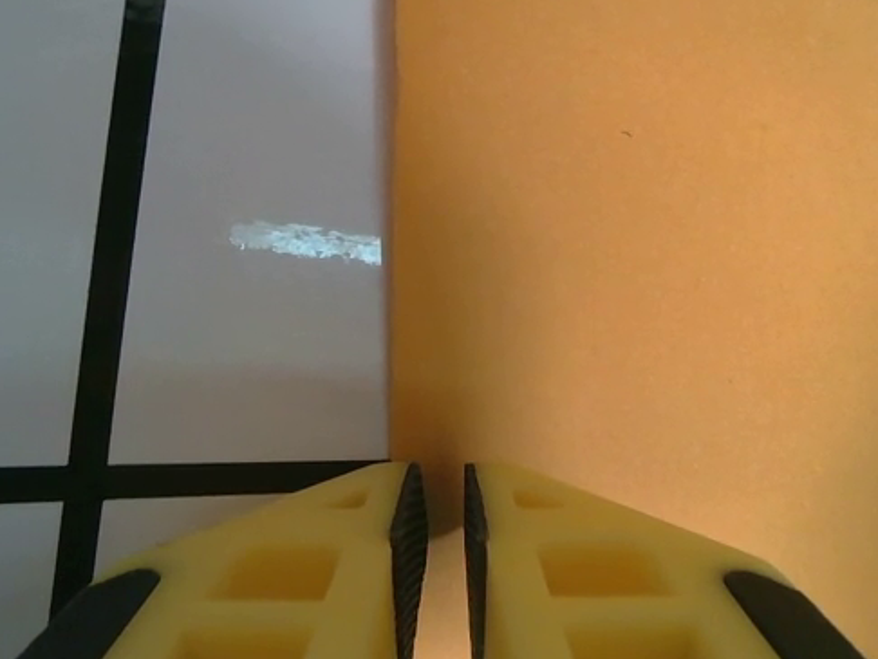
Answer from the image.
depth to the paper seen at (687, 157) (m):
0.102
the paper side relative to gripper (left/right):
right
